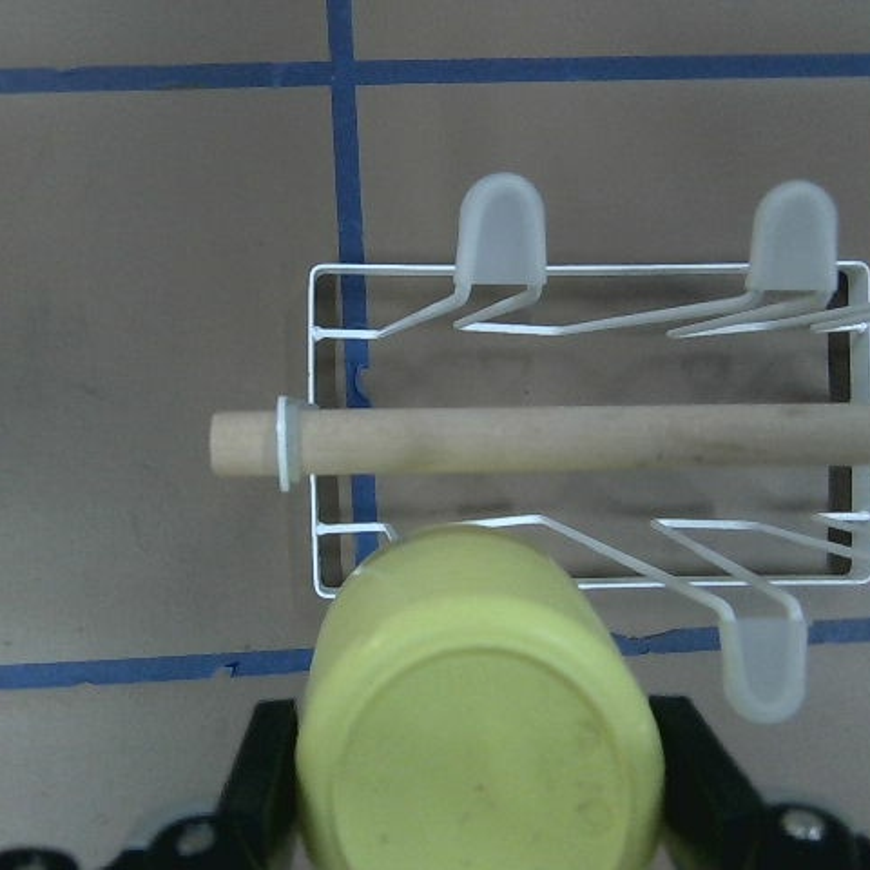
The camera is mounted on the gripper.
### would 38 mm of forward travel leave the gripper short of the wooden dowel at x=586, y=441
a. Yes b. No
b

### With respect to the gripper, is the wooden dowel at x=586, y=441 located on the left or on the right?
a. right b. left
a

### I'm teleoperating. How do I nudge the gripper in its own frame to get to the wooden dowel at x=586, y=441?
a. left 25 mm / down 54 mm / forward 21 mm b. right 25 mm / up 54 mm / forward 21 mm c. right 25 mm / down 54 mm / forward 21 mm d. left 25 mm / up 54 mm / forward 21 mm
b

